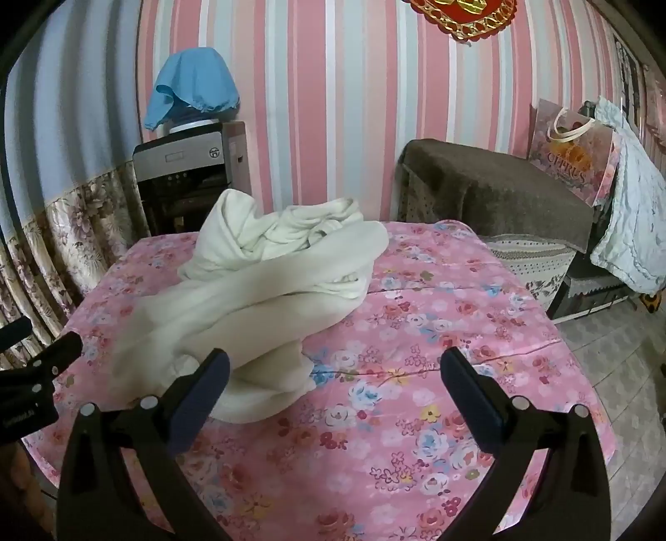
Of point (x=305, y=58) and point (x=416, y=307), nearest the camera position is point (x=416, y=307).
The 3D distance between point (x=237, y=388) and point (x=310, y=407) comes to 8.6 cm.
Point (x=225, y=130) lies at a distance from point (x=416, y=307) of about 70.5 cm.
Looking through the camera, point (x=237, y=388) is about 24.1 cm away.
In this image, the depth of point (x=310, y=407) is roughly 26.5 cm.
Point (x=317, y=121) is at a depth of 88.9 cm.
